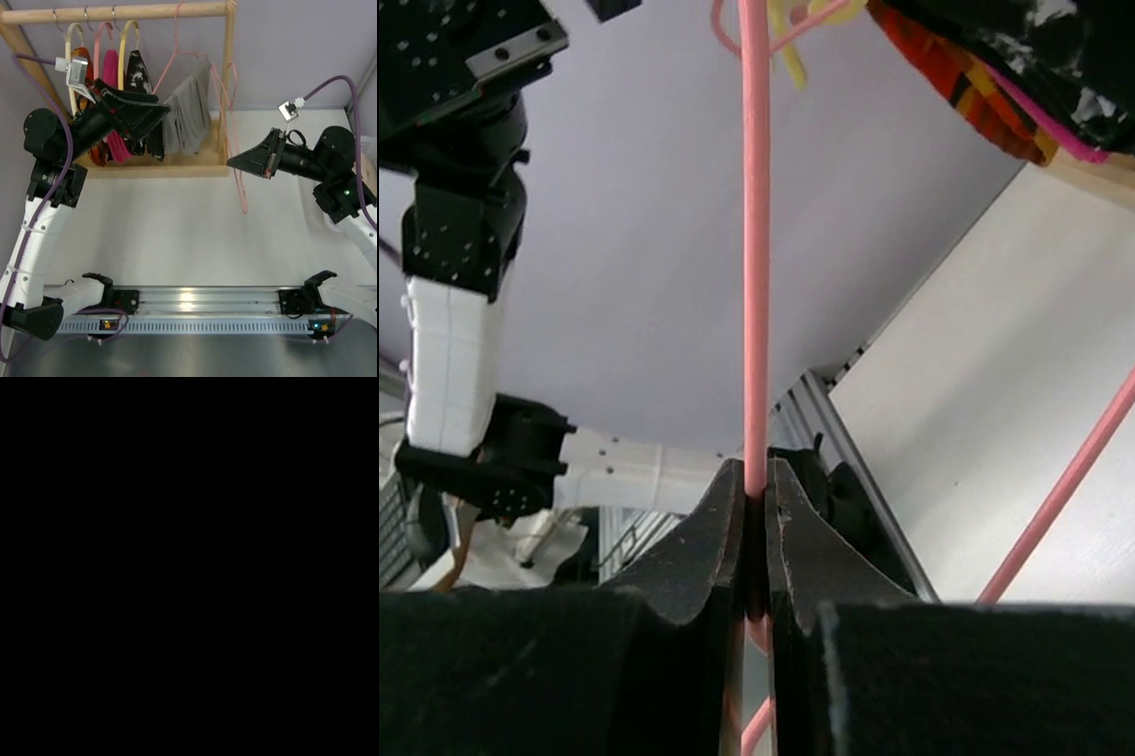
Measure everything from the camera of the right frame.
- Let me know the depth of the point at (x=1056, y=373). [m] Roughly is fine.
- Approximately 0.57 m
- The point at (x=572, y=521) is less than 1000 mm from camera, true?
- No
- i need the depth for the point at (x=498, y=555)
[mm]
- Approximately 1434 mm
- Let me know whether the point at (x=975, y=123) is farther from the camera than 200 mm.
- Yes
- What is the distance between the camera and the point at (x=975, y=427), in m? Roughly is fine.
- Approximately 0.62 m
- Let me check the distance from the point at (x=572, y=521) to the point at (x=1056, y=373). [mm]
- Approximately 1203 mm
